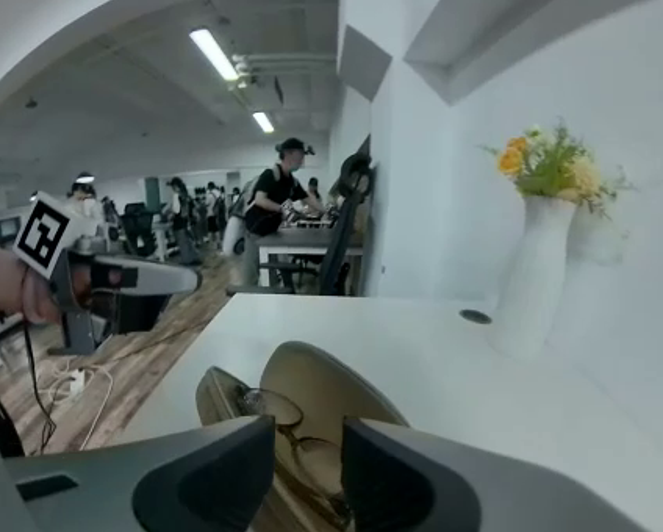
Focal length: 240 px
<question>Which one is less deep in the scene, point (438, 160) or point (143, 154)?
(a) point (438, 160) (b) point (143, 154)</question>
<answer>(a)</answer>
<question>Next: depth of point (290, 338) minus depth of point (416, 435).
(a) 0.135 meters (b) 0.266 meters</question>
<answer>(b)</answer>
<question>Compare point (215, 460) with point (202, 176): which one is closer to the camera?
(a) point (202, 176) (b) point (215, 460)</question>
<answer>(b)</answer>
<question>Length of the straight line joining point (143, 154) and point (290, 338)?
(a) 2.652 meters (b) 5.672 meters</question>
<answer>(b)</answer>
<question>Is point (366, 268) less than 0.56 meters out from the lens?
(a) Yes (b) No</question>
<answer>(b)</answer>
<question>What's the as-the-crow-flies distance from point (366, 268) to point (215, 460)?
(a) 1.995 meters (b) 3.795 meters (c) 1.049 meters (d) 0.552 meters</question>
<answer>(c)</answer>
